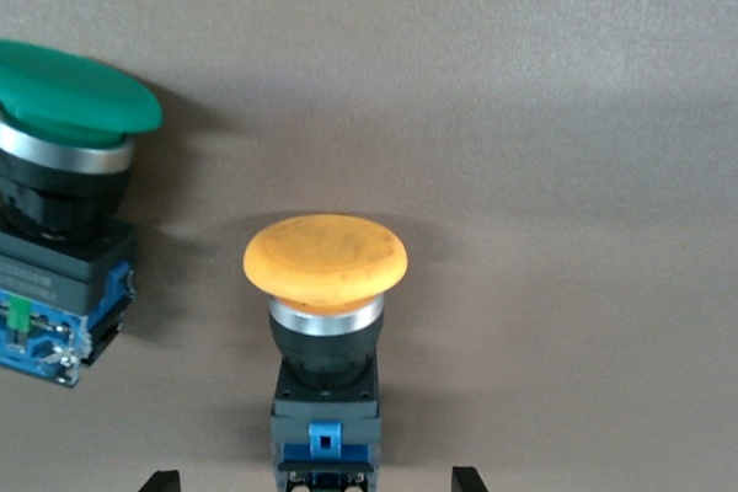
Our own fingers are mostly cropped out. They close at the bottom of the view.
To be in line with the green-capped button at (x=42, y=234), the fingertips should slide 6.2 cm left.
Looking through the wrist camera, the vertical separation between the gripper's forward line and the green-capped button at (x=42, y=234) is 8.2 cm up.
